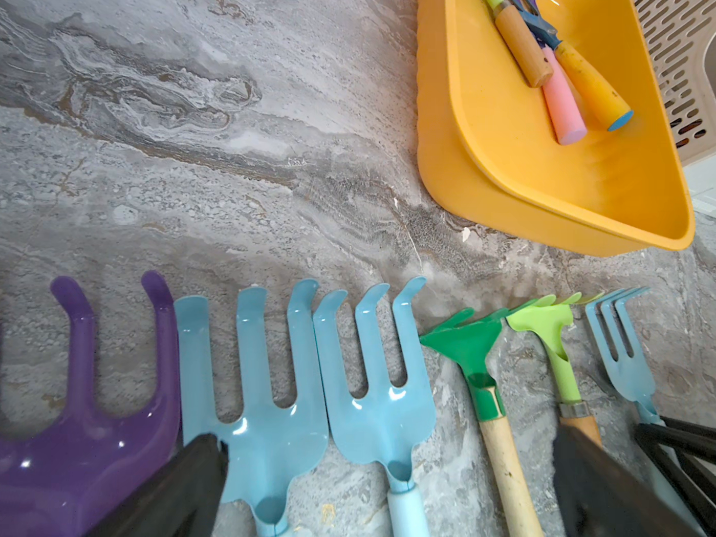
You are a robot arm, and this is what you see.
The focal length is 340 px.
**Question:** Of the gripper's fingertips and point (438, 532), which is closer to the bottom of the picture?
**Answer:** point (438, 532)

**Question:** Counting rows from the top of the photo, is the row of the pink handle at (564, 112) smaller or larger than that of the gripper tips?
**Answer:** smaller

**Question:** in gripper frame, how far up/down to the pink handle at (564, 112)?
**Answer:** up by 4.8 cm

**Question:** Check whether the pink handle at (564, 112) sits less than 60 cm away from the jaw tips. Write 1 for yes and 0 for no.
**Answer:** 1

